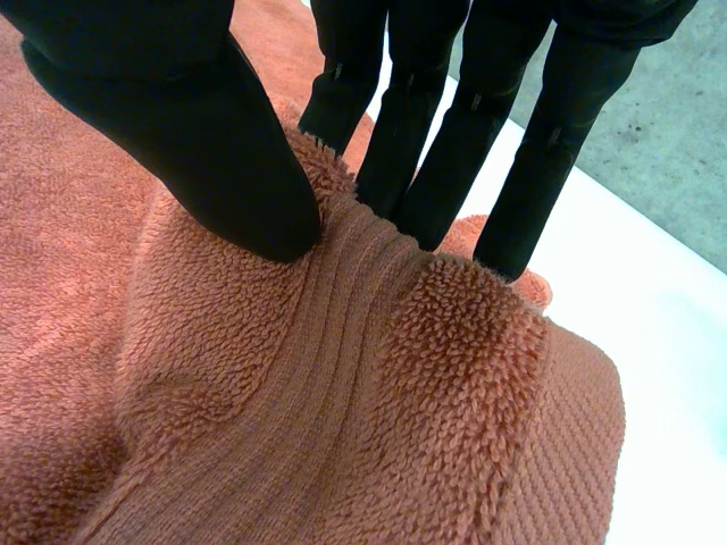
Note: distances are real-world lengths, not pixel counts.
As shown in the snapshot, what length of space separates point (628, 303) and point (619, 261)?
0.078 m

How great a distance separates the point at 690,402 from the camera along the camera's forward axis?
258mm

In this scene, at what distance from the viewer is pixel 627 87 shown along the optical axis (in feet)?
1.805

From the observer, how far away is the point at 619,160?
576 millimetres

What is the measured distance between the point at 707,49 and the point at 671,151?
0.112m

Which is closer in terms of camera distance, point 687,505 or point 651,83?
point 687,505

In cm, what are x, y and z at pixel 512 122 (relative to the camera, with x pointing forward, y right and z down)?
(64.2, 22.1, -21.2)

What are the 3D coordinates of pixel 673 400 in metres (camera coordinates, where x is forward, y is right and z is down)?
(0.253, 0.179, 0.075)

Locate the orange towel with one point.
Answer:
[284, 397]

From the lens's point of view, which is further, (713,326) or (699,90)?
(699,90)

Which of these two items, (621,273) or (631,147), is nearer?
(621,273)

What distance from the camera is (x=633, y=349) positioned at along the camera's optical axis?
28.2cm

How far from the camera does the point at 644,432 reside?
0.722ft

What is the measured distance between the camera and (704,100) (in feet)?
1.673

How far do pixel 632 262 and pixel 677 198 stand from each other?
0.216 m

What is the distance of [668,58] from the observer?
520 millimetres

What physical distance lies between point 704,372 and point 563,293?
10.5cm

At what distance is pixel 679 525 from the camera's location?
18.4 cm
